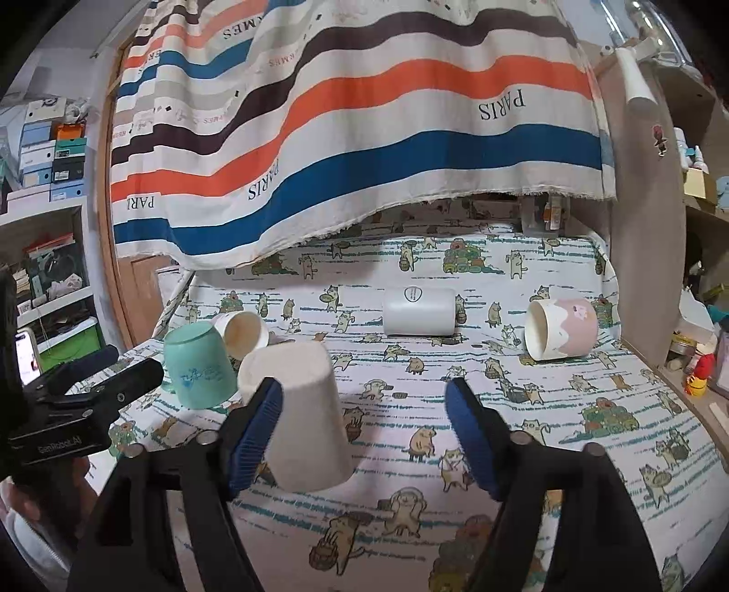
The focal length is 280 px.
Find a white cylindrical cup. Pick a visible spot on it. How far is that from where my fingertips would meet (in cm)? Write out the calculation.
Where the fingertips would meet: at (366, 384), depth ~ 12.9 cm
White cylindrical cup: at (411, 311), depth ~ 41.5 cm
Ahead = object depth - fingertip depth = 41.5 - 12.9 = 28.6 cm
Right of the fingertips ~ 6.8 cm
Down from the fingertips ~ -3.1 cm
Total distance = sqrt(ahead**2 + right**2 + down**2) = sqrt(28.6**2 + 6.8**2 + (-3.1)**2) = 29.6 cm
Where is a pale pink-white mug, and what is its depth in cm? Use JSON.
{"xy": [560, 327], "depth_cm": 28.5}
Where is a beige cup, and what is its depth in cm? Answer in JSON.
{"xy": [244, 331], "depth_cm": 42.1}
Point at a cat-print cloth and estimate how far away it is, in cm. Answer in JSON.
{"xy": [408, 523], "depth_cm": 15.0}
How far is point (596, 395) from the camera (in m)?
0.230
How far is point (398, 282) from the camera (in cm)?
50.8
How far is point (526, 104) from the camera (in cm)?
30.1
